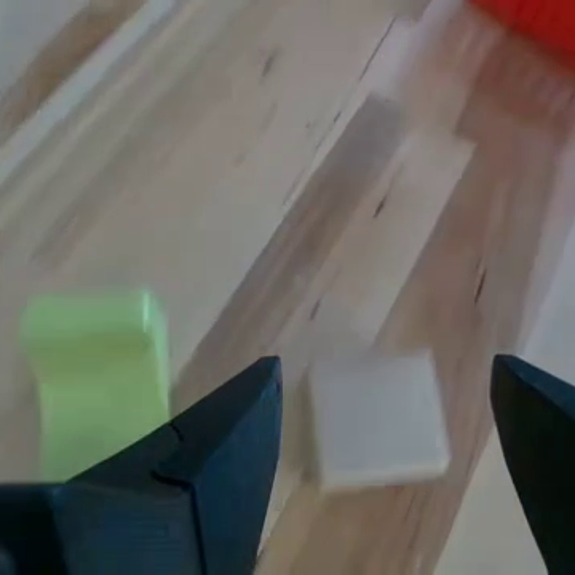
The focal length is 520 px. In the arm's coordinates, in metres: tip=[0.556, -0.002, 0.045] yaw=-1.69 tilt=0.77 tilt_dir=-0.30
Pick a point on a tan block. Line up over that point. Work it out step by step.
Tan block: pixel (377, 419)
Spot straight below the gripper: (353, 411)
Gap right in the picture: about 0.007 m
Gap up in the picture: about -0.002 m
Picture right, in the arm's axes = (cos(yaw), sin(yaw)) = (cos(-1.69), sin(-1.69)) = (-0.119, -0.993)
Picture up, in the arm's axes = (-sin(yaw), cos(yaw)) = (0.993, -0.119)
Move = gap right * picture right + gap up * picture up = 0.007 * (-0.119, -0.993) + (-0.002) * (0.993, -0.119) = (-0.003, -0.007) m
Goal = tip + move = (0.556, -0.002) + (-0.003, -0.007) = (0.553, -0.009) m
Length of the move = sqrt((-0.003)^2 + (-0.007)^2) = 0.008 m
Lined up before the move (within 0.02 m)? 0.008 < 0.02, so yes
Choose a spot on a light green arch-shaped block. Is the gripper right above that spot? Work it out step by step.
Light green arch-shaped block: pixel (98, 376)
Spot straight below the gripper: (353, 411)
Gap right in the picture: about -0.067 m
Gap up in the picture: about 0.003 m
Picture right, in the arm's axes = (cos(yaw), sin(yaw)) = (cos(-1.69), sin(-1.69)) = (-0.119, -0.993)
Picture up, in the arm's axes = (-sin(yaw), cos(yaw)) = (0.993, -0.119)
Move = gap right * picture right + gap up * picture up = -0.067 * (-0.119, -0.993) + 0.003 * (0.993, -0.119) = (0.011, 0.066) m
Goal = tip + move = (0.556, -0.002) + (0.011, 0.066) = (0.567, 0.064) m
Length of the move = sqrt(0.011^2 + 0.066^2) = 0.067 m
Lined up (within 0.02 m)? 0.067 >= 0.02, so no
